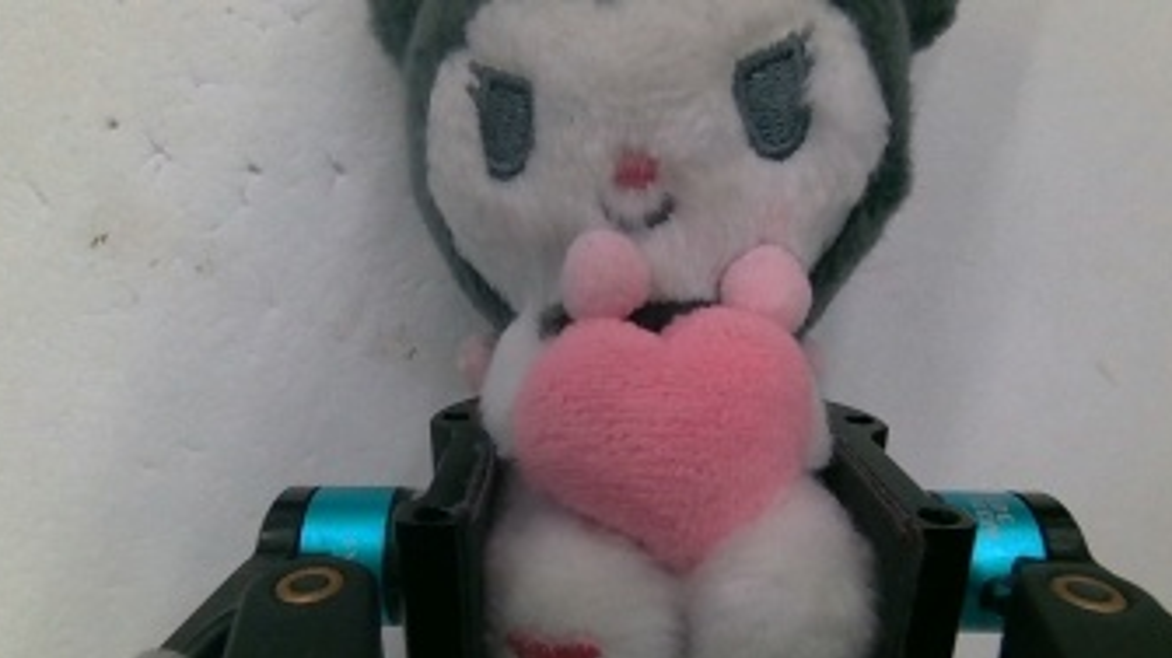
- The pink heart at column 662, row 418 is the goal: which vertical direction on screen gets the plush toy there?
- down
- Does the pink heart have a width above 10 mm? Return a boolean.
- true
